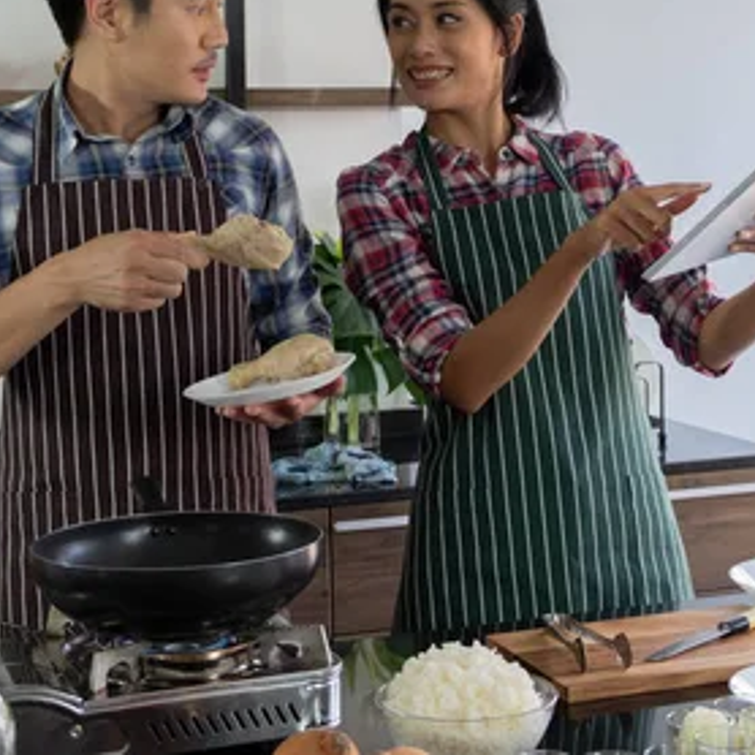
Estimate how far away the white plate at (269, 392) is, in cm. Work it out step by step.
Endpoints: (183, 395), (350, 366)
Actual span ≈ 22.1 cm
Span in pixels = sqrt((350 - 183)^2 + (395 - 366)^2) = 169 px
Focal length ≈ 1770 px
Depth = focal length * actual span / span in pixels = 1770 * 22.1 / 169 = 231.5 cm
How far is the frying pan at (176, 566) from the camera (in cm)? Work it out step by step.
Endpoints: (28, 559), (316, 573)
Actual span ≈ 29.2 cm
Span in pixels = sqrt((316 - 28)^2 + (573 - 559)^2) = 288 px
Depth = focal length * actual span / span in pixels = 1770 * 29.2 / 288 = 179.5 cm
